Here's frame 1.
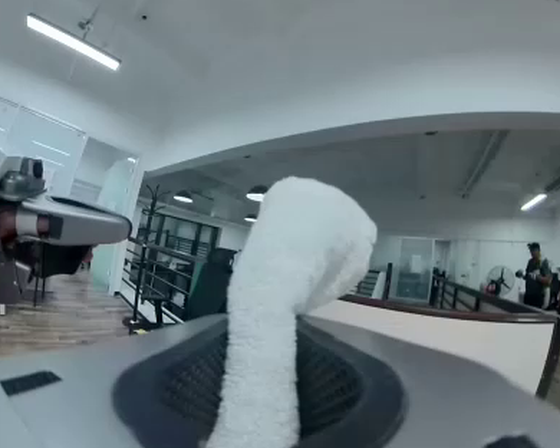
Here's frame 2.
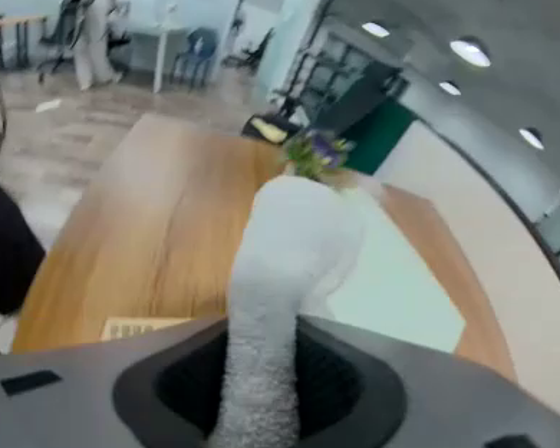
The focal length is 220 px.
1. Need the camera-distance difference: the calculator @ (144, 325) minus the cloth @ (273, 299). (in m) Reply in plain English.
The calculator @ (144, 325) sits 0.09 m further back.
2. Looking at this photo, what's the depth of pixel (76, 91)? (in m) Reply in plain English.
It's roughly 1.42 m from the lens.
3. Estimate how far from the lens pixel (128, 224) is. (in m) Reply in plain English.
0.25 m, roughly.
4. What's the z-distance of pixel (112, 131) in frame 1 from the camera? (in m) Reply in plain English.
Pixel (112, 131) in frame 1 sits about 2.56 m away.
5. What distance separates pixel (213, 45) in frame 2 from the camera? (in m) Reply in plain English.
That's 2.21 m.
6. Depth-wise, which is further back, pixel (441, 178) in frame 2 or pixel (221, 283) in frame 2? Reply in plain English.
Pixel (441, 178) in frame 2 is the farther one.
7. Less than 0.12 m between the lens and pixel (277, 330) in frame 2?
yes
